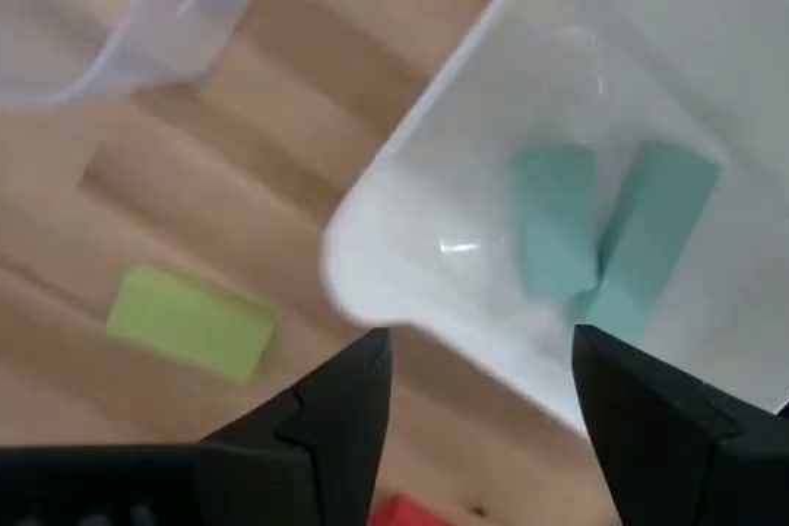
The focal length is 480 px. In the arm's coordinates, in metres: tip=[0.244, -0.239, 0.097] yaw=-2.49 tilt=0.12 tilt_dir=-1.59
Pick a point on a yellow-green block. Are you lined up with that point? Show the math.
Yellow-green block: pixel (205, 328)
Where the gripper would land: (448, 240)
Offset right in the image: about -0.103 m
Offset up in the image: about -0.032 m
Image right, in the arm's axes = (cos(yaw), sin(yaw)) = (cos(-2.49), sin(-2.49)) = (-0.795, -0.606)
Image up, in the arm's axes = (-sin(yaw), cos(yaw)) = (0.606, -0.795)
Move = offset right * image right + offset up * image up = -0.103 * (-0.795, -0.606) + (-0.032) * (0.606, -0.795) = (0.062, 0.088) m
Target = tip + move = (0.244, -0.239) + (0.062, 0.088) = (0.306, -0.151) m
Distance to move = sqrt(0.062^2 + 0.088^2) = 0.108 m
Lined up (within 0.02 m)? 0.108 >= 0.02, so no
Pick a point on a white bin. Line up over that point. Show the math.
White bin: pixel (56, 50)
Where the gripper would land: (448, 240)
Offset right in the image: about -0.150 m
Offset up in the image: about 0.078 m
Image right, in the arm's axes = (cos(yaw), sin(yaw)) = (cos(-2.49), sin(-2.49)) = (-0.795, -0.606)
Image up, in the arm's axes = (-sin(yaw), cos(yaw)) = (0.606, -0.795)
Move = offset right * image right + offset up * image up = -0.150 * (-0.795, -0.606) + 0.078 * (0.606, -0.795) = (0.167, 0.029) m
Target = tip + move = (0.244, -0.239) + (0.167, 0.029) = (0.411, -0.210) m
Distance to move = sqrt(0.167^2 + 0.029^2) = 0.169 m
Lined up already (within 0.02 m)? 0.169 >= 0.02, so no
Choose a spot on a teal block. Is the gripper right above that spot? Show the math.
Teal block: pixel (555, 170)
Where the gripper would land: (448, 240)
Offset right in the image: about 0.043 m
Offset up in the image: about 0.033 m
Image right, in the arm's axes = (cos(yaw), sin(yaw)) = (cos(-2.49), sin(-2.49)) = (-0.795, -0.606)
Image up, in the arm's axes = (-sin(yaw), cos(yaw)) = (0.606, -0.795)
Move = offset right * image right + offset up * image up = 0.043 * (-0.795, -0.606) + 0.033 * (0.606, -0.795) = (-0.014, -0.052) m
Target = tip + move = (0.244, -0.239) + (-0.014, -0.052) = (0.230, -0.291) m
Distance to move = sqrt((-0.014)^2 + (-0.052)^2) = 0.054 m
Lined up (within 0.02 m)? 0.054 >= 0.02, so no
